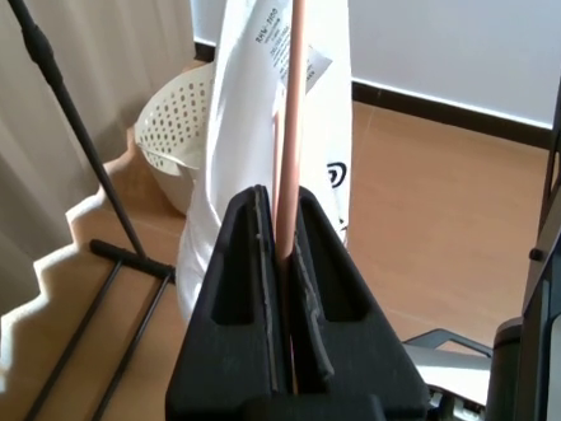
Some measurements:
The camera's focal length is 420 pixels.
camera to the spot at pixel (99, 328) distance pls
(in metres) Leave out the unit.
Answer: 1.2
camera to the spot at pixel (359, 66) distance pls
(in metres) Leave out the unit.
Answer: 1.6
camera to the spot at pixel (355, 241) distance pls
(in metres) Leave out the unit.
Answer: 1.3
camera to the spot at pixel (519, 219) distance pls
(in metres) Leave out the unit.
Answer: 1.4
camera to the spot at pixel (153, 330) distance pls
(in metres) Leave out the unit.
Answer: 1.2
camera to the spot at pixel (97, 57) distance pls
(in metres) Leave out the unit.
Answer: 1.2
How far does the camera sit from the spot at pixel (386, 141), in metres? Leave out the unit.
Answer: 1.6
